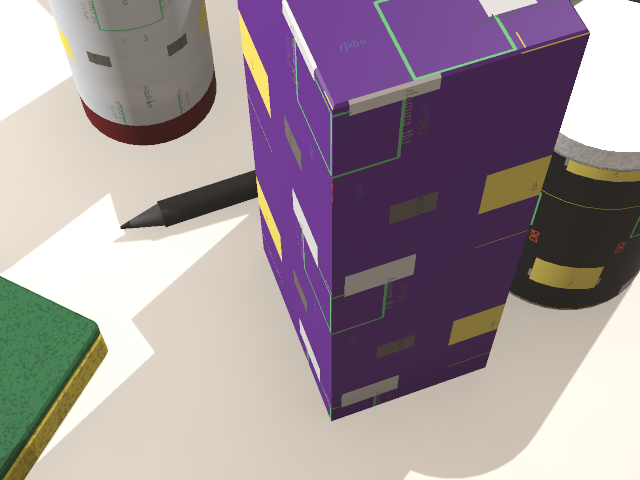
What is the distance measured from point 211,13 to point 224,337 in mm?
173

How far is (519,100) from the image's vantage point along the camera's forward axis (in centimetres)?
26.9

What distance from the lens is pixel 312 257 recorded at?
337 mm

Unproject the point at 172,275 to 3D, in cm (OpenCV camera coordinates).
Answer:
(-6.2, 1.5, 44.9)

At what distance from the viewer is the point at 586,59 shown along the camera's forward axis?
0.365 meters

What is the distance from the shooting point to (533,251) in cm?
40.5

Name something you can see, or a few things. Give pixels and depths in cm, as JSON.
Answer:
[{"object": "box", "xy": [401, 174], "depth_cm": 27.9}]

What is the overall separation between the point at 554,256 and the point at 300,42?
181 mm

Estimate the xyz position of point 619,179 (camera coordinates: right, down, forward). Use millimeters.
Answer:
(98, -20, 352)

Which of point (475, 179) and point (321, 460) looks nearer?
point (475, 179)

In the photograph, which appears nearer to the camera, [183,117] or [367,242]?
[367,242]

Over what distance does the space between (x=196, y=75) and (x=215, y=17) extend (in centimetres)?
6.9

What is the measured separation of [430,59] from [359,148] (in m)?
0.028

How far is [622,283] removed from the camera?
42.8cm

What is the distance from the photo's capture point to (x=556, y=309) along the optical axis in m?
0.435

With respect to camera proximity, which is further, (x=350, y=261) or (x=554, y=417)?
(x=554, y=417)

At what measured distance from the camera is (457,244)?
1.066 ft

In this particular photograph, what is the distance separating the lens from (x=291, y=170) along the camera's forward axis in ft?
1.063
